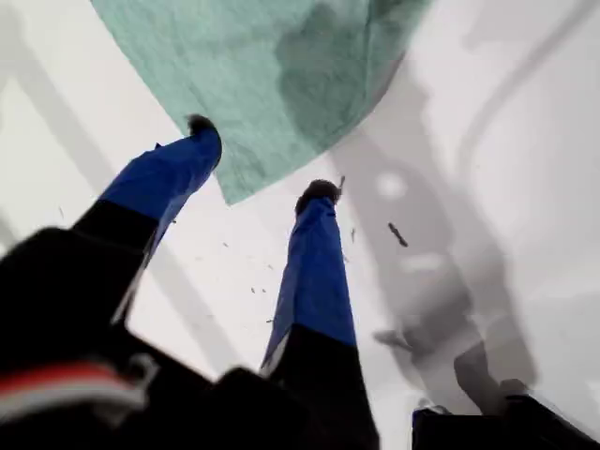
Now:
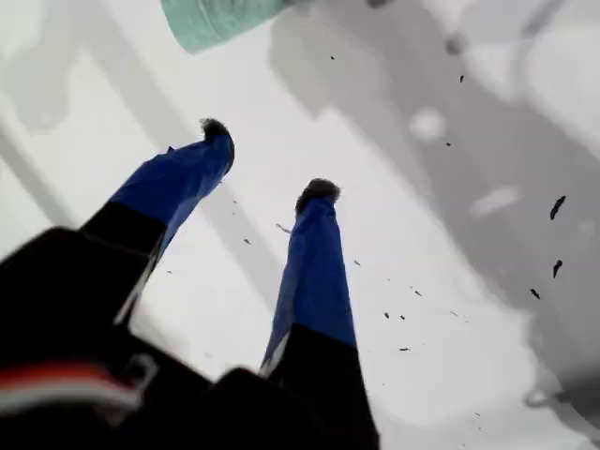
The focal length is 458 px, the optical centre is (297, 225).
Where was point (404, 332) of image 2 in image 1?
[264, 292]
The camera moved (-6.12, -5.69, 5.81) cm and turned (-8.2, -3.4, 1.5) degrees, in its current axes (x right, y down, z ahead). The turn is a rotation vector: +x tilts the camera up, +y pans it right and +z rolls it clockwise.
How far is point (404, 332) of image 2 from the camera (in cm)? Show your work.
In image 1: (264, 292)
Lens distortion: small
Without the rotation = (264, 292) rotated by (8.2, 3.4, -1.5) degrees = (292, 226)
Parallax in x = 292 - 404 = -112 px
Pixels from centre = 292 - 297 = -5 px
Depth = (focal length * move right - pixels from centre * move ahead) / parallax = (458 * (-6.12) - (-5) * 5.81) / (-112) = (-2802.96 - (-29.05)) / (-112) = -2773.91 / (-112) = 24.8 cm
